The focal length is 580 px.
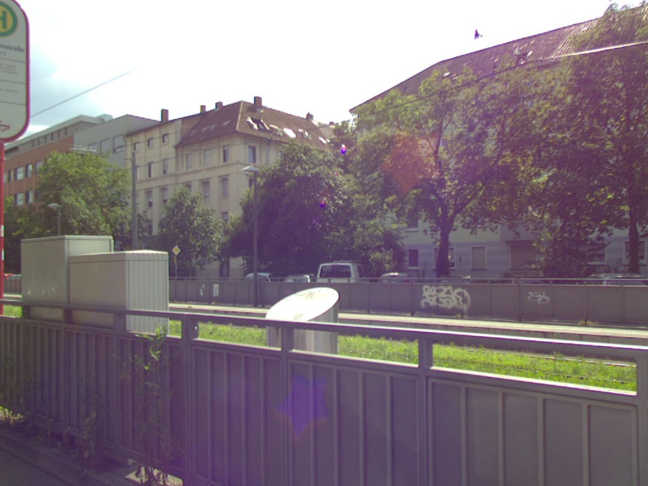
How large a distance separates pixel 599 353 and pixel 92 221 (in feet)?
139

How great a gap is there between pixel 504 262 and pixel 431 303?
27218mm

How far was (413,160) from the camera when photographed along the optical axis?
94.4 ft

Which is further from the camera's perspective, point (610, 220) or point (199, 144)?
point (199, 144)

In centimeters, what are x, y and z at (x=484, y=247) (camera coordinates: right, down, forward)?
(1116, 28, 4149)

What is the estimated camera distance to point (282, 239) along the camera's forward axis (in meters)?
33.8

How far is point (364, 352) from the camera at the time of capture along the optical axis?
9.96 metres

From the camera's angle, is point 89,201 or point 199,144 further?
point 199,144

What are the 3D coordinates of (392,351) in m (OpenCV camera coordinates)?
(1.24, 1.94, 10.73)

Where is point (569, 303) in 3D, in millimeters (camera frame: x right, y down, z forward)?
(5285, 1291, 12911)

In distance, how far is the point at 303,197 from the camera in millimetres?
32269

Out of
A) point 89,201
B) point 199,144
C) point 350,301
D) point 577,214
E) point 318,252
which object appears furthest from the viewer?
point 199,144

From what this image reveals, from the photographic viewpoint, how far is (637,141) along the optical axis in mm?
20925

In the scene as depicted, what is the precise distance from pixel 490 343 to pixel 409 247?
3421cm

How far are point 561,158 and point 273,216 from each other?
674 inches

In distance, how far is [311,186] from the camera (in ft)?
109

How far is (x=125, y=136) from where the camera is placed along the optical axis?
72403mm

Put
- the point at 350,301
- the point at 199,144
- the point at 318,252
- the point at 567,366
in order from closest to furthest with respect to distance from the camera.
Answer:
the point at 567,366 → the point at 350,301 → the point at 318,252 → the point at 199,144

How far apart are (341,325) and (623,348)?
598 cm

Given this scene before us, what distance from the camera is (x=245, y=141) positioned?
6024 cm

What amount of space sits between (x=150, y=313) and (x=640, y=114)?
24.5 meters

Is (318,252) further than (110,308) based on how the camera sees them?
Yes

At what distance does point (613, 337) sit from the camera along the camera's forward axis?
10.0m
